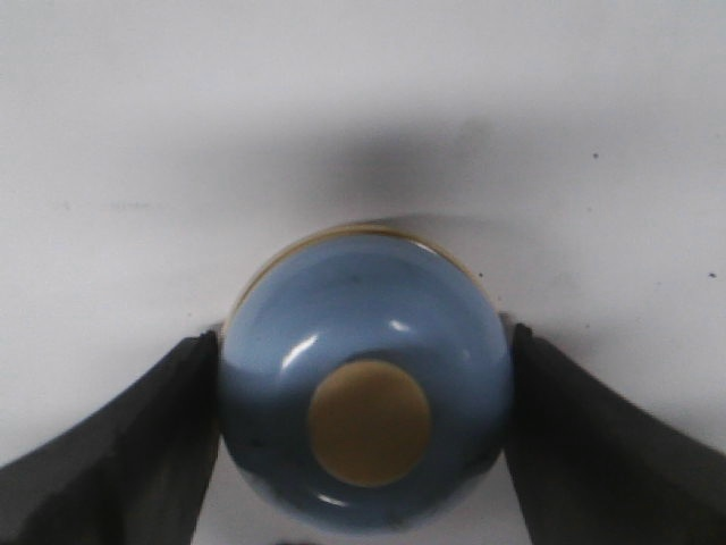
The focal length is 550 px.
Distance of the spot at column 535, row 327 from the lens (cm)? Leave out the unit.
13.6
Along the viewing direction, how far away is the spot at column 565, row 211 (cm)? Leave out the unit.
13.6
What's the as-the-crow-flies distance from the spot at column 565, row 211 to the spot at column 68, row 342 (cm)? Leave out the unit.
12.3
